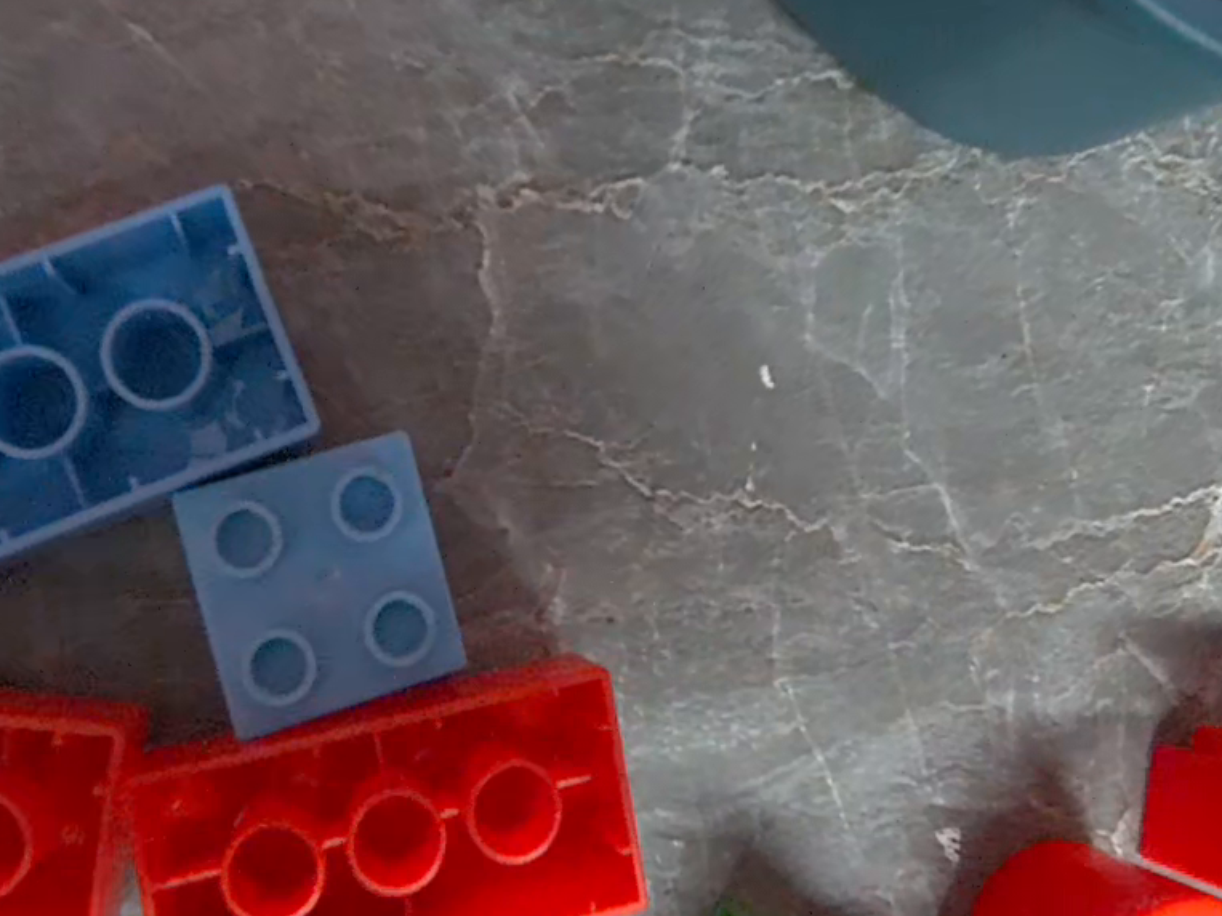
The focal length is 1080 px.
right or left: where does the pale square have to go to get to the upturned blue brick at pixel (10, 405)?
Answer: left
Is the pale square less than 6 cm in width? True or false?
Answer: true
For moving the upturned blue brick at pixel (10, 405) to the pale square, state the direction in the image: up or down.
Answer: down
